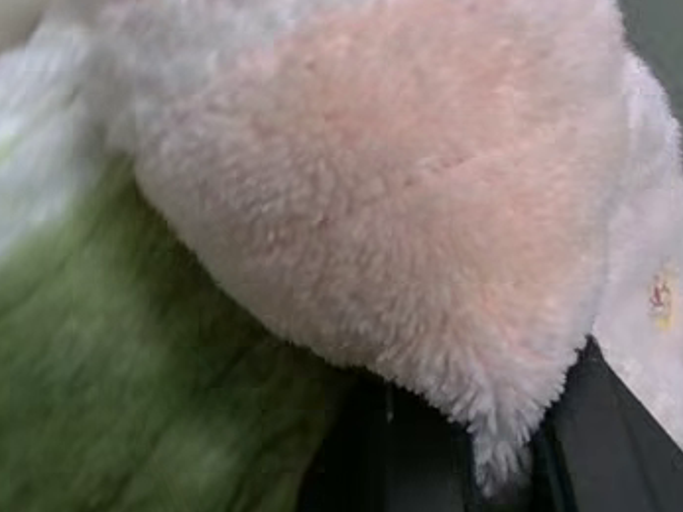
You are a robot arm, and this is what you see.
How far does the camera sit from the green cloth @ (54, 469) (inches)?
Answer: 3.2
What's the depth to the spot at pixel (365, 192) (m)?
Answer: 0.065
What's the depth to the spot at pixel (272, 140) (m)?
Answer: 0.065
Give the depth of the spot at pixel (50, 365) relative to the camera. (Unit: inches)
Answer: 3.1
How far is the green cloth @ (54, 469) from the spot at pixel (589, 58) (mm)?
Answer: 68
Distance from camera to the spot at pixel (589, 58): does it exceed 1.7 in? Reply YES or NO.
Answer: YES.
